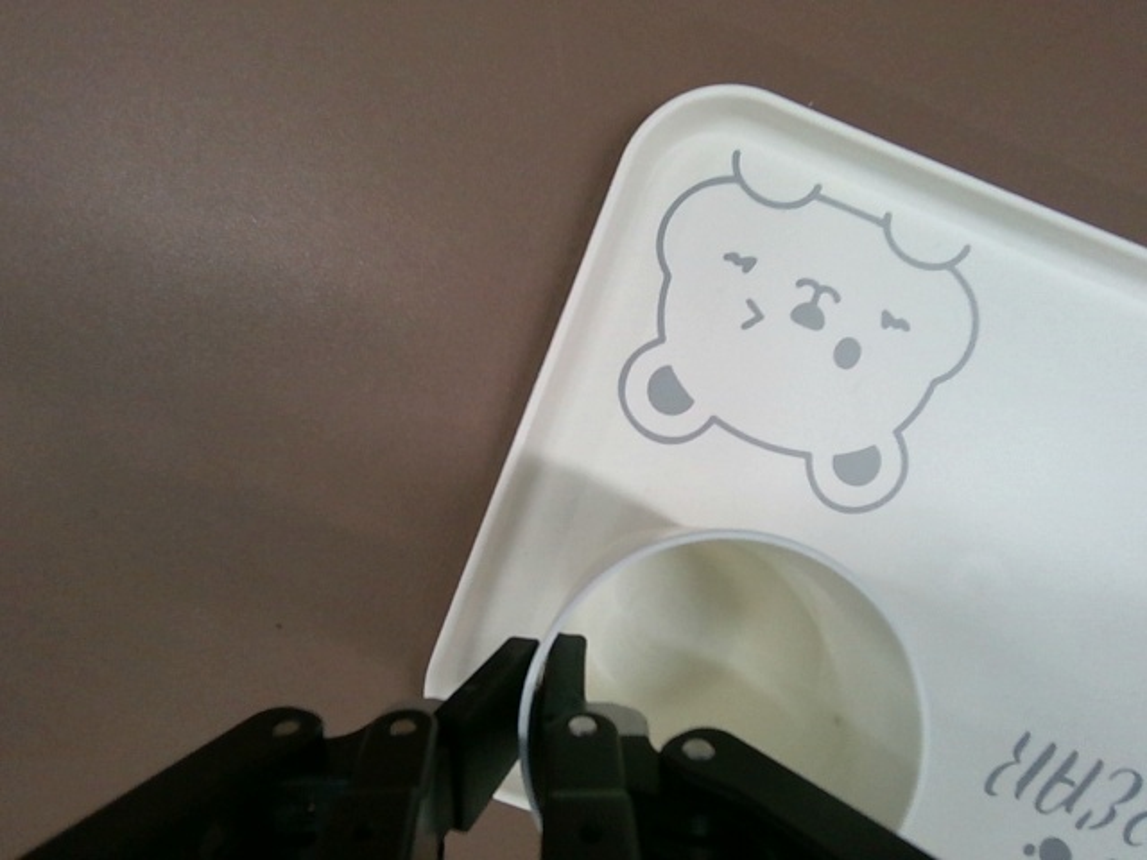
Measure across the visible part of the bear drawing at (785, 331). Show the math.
Actual size ≈ 9.1 cm
Opposite edges: (662, 280), (931, 393)
Size in the image = √((931 − 662)² + (393 − 280)²) = 292 px
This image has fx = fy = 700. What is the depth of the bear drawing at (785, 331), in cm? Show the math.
Distance from the camera = focal length × actual size / size in the image = 700 × 9.1 / 292 = 21.8 cm
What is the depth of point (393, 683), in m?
0.217
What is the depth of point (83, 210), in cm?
20.8
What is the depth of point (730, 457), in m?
0.214
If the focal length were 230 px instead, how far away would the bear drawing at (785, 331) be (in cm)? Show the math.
Distance from the camera = focal length × actual size / size in the image = 230 × 9.1 / 292 = 7.2 cm
